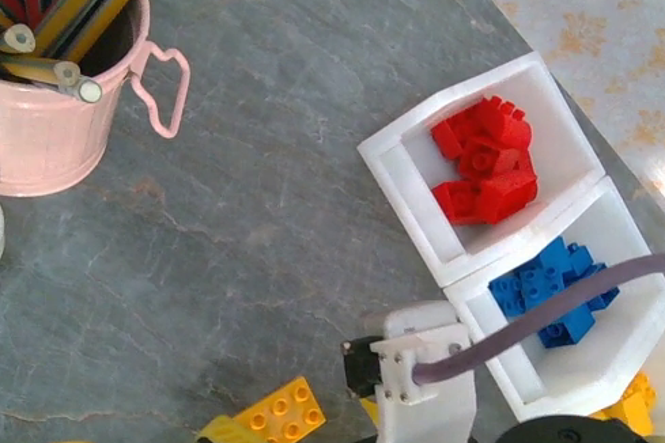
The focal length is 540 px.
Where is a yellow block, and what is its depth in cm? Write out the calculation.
Pixel: (287, 416)
Endpoints: (268, 397), (296, 442)
Size in the image = √((296 − 268)² + (442 − 397)²) = 53 px
Physical size ≈ 3.2 cm
Distance = focal length × physical size / size in the image = 540 × 3.2 / 53 = 32.6 cm
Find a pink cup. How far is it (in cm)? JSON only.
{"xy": [30, 142], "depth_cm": 23.4}
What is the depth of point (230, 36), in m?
0.382
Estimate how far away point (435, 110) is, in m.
0.367
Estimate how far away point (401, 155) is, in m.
0.380
